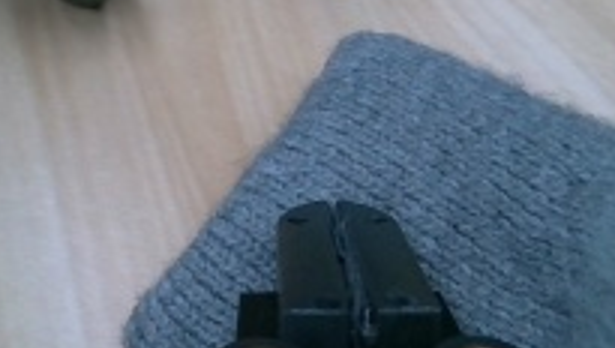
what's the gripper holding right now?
it doesn't look like it's holding anything, since its jaws are closed with nothing visible between them.

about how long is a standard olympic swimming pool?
it's 50 metres long.

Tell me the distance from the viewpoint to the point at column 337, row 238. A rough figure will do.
10 cm

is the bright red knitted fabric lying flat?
the knitted fabric is actually grey, not bright red, and it looks like it's lying fairly flat.

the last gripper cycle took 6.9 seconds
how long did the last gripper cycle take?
6.9 seconds

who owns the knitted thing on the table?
i can't tell who owns it from a photo.

